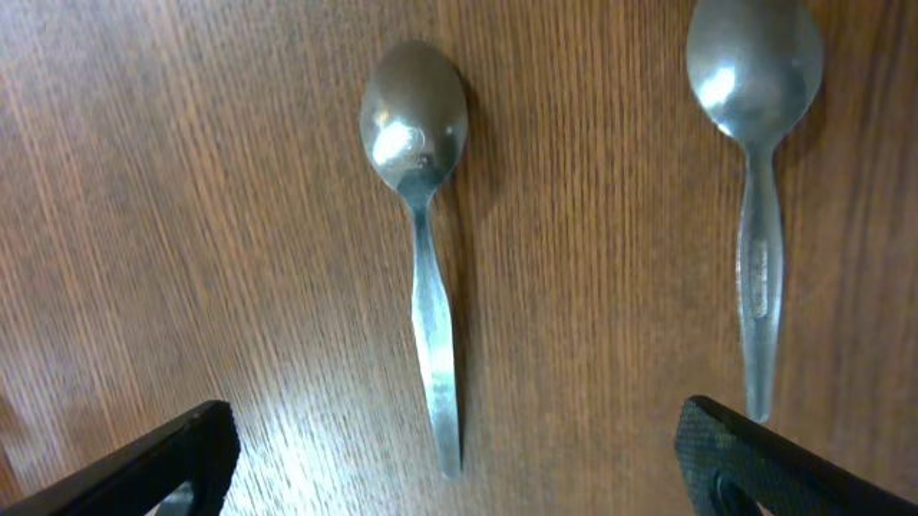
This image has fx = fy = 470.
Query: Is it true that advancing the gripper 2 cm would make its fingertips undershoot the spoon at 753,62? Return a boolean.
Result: true
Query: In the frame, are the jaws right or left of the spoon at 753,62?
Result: left
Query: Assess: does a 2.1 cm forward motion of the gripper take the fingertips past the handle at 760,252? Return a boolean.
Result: false
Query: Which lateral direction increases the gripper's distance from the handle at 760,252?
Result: left
